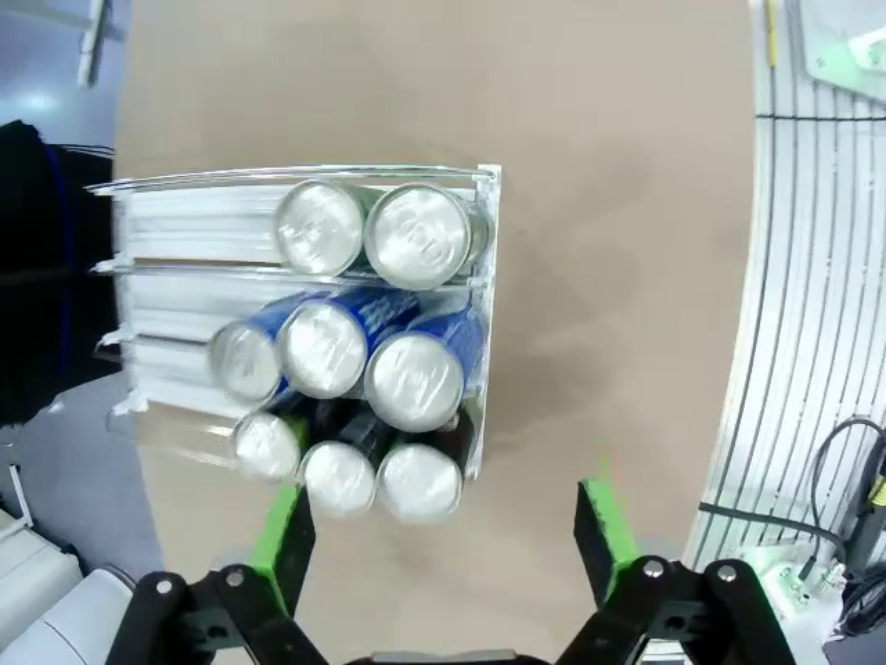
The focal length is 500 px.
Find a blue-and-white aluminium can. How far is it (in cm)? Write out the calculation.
Location: (420, 370)
Edge pixels: (382, 343), (467, 383)
Size in pixels = √((467 − 382)² + (383 − 343)²) = 94 px
Physical size ≈ 4.9 cm
Distance from the camera = focal length × physical size ÷ size in pixels = 500 × 4.9 ÷ 94 = 26.1 cm
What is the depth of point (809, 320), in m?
0.457
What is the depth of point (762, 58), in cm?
40.2
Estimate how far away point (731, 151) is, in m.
0.323
